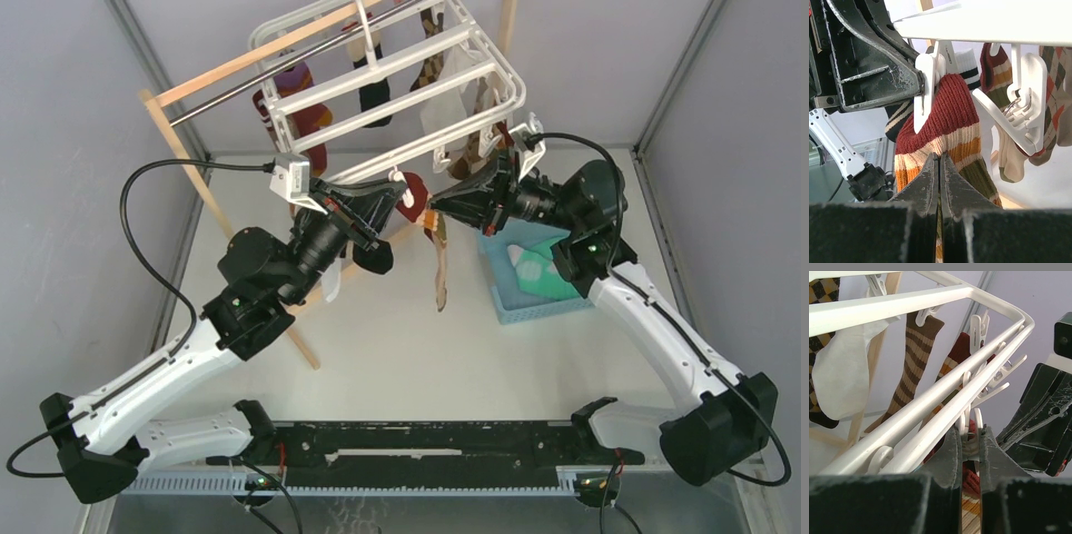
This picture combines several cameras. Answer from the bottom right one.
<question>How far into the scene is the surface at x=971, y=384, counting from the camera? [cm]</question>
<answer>14.6</answer>
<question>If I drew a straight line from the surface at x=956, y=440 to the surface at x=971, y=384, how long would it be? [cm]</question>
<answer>4.4</answer>
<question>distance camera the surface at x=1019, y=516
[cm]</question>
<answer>3.0</answer>
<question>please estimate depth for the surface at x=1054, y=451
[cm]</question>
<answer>21.7</answer>
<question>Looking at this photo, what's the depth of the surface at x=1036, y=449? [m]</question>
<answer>0.217</answer>
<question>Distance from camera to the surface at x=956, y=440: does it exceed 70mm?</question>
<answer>yes</answer>
